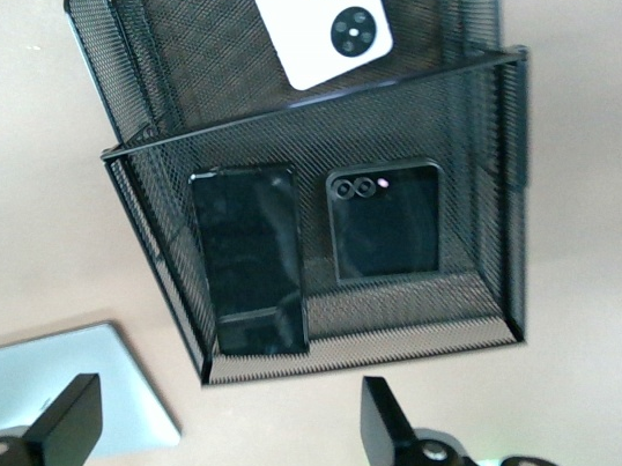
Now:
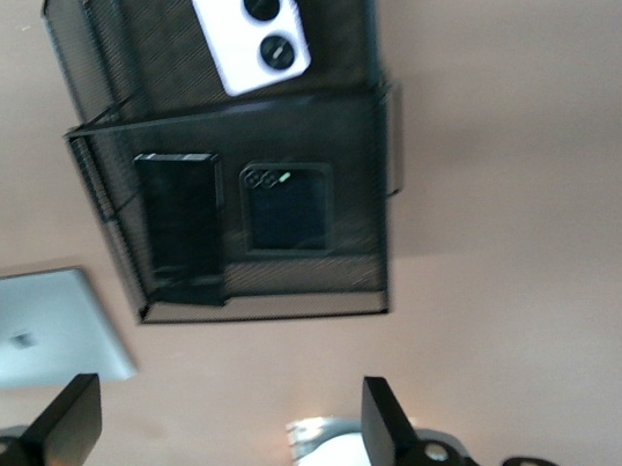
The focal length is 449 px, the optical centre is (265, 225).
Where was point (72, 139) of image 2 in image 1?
[110, 161]
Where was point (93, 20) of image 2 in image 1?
[119, 22]
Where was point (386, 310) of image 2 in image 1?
[519, 338]
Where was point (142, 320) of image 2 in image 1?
[204, 380]
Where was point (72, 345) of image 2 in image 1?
[106, 411]
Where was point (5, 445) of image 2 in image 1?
on the gripper
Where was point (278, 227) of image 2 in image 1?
[375, 246]
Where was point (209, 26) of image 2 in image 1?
[268, 7]
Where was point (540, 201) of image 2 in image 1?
out of view
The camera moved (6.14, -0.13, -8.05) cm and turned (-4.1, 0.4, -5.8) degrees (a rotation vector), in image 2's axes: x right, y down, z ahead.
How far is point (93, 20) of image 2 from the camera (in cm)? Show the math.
Match in image 1: (119, 22)
Lens distortion: small
Corrected for the turn = (119, 22) rotated by (4.1, -0.4, 5.8) degrees = (134, -33)
Disparity in y = -33 - 20 = -53 px
Pixels from centre = -33 - 225 = -258 px
Depth = (focal length * move down - pixels from centre * move ahead) / disparity = (449 * (-0.13) - (-258) * (-8.05)) / (-53) = (-58.37 - 2076.9) / (-53) = -2135.27 / (-53) = 40.3 cm
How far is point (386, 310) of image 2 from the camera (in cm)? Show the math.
Match in image 1: (519, 338)
Lens distortion: small
Corrected for the turn = (519, 338) rotated by (4.1, -0.4, 5.8) degrees = (500, 328)
Disparity in x = 500 - 386 = 114 px
Pixels from centre = 500 - 265 = 235 px
Depth = (focal length * move right - pixels from centre * move ahead) / disparity = (449 * 6.14 - 235 * (-8.05)) / 114 = (2756.86 - (-1891.75)) / 114 = 4648.61 / 114 = 40.8 cm
